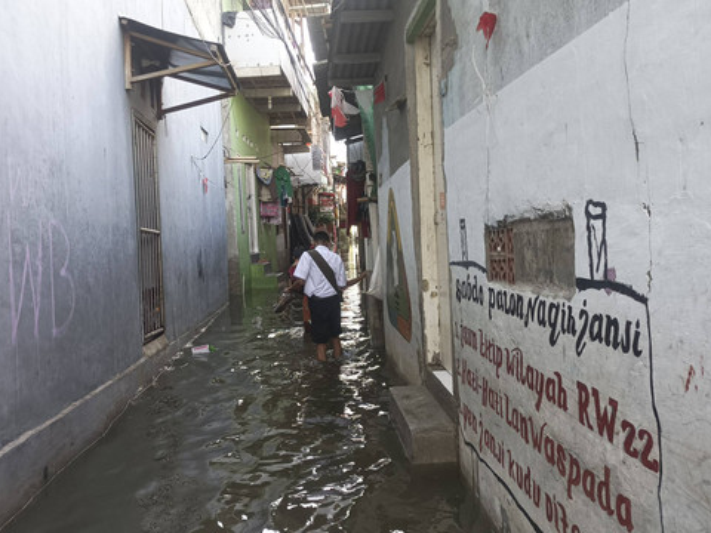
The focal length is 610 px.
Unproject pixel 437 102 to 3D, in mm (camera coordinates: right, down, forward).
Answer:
(690, -1385, 5224)

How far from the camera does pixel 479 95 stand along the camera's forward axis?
330 centimetres

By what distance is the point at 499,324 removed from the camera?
3.16 m

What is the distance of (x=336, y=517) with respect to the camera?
12.3 feet

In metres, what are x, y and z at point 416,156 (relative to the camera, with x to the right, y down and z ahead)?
(0.53, -0.96, 5.34)

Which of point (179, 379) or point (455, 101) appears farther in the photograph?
point (179, 379)

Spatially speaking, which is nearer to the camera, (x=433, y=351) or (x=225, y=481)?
(x=225, y=481)

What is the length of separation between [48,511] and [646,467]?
3.64 metres

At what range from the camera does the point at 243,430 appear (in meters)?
5.49

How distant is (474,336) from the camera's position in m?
3.61

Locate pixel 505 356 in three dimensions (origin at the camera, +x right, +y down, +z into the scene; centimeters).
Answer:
(74, 44, 308)

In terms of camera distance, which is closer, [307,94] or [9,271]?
[9,271]

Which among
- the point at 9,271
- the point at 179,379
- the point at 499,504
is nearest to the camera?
the point at 499,504

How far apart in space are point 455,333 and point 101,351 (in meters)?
3.50

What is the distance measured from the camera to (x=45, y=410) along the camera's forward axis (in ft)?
14.3

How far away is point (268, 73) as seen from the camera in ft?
56.9

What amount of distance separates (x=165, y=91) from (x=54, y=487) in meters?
6.56

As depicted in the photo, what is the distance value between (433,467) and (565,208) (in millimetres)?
2502

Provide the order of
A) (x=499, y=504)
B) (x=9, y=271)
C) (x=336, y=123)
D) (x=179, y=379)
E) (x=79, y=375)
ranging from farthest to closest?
1. (x=336, y=123)
2. (x=179, y=379)
3. (x=79, y=375)
4. (x=9, y=271)
5. (x=499, y=504)

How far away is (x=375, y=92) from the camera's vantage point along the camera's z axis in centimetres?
806

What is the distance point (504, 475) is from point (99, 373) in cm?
399

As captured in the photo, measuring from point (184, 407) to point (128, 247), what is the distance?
1.98 m

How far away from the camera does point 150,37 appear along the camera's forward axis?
7.18 meters
